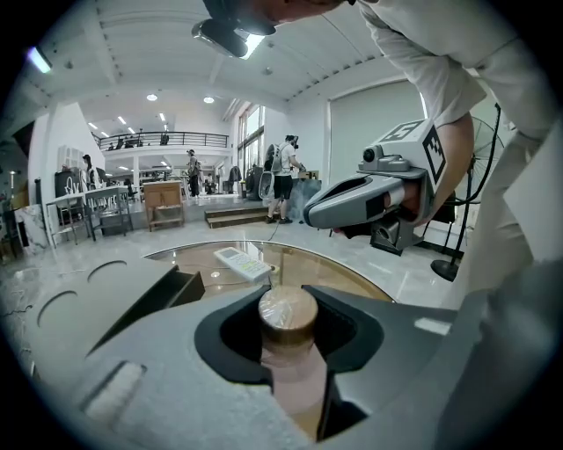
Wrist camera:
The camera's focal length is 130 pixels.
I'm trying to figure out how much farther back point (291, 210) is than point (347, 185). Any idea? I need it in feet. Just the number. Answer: 7.9
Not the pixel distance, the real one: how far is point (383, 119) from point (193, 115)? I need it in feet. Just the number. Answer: 29.0
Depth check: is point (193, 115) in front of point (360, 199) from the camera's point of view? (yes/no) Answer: no
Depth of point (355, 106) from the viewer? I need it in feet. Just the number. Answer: 5.9
